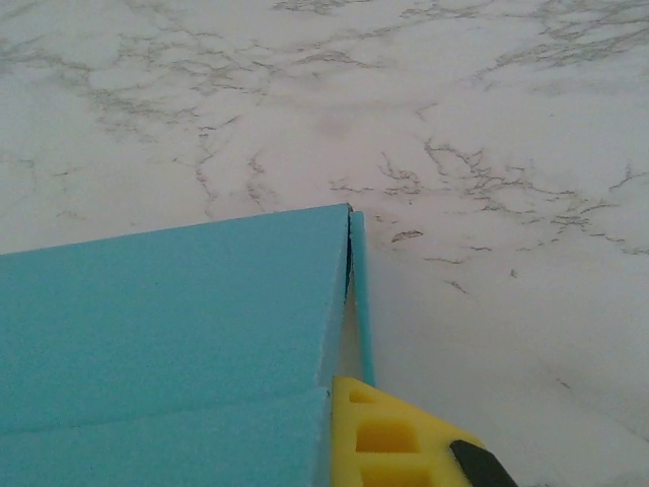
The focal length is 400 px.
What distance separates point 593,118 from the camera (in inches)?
7.94

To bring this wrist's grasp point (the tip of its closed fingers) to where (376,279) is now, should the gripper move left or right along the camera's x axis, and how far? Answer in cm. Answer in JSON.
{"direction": "right", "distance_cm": 2.3}

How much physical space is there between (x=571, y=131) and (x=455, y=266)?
0.098 m

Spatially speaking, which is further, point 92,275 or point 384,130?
point 384,130

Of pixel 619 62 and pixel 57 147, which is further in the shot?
pixel 57 147

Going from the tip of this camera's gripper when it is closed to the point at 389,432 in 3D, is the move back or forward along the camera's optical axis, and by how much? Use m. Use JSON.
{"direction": "back", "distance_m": 0.022}

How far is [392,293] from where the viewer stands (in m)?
0.174

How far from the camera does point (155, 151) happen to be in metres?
0.265

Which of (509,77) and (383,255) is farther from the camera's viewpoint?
(509,77)

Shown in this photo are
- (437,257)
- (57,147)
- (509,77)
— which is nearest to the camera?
(437,257)

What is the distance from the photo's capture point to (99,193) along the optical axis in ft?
0.836

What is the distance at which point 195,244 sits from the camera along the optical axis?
16.7 cm

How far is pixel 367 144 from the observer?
0.741 ft

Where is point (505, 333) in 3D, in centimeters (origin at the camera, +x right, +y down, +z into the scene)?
(7.1, 3.4, 15.5)

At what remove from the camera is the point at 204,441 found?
2.50 inches

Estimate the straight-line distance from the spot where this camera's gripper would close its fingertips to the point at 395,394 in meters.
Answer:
0.067

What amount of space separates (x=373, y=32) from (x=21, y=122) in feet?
0.958

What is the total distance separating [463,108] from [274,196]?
11.8cm

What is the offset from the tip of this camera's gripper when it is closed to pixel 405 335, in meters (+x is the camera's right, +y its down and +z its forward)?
(0.032, 0.000, 0.070)

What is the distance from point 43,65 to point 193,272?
0.367m

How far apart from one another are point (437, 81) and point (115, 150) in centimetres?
22.0

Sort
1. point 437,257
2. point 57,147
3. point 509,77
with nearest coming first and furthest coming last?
point 437,257 < point 509,77 < point 57,147

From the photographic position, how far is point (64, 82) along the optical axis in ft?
1.137

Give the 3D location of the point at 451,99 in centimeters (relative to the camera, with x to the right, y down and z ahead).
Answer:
(7.4, -8.5, 23.1)

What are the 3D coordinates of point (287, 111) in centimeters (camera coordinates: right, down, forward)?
(-2.4, -8.8, 25.8)

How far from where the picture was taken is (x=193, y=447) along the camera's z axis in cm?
6.2

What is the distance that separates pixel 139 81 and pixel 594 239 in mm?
331
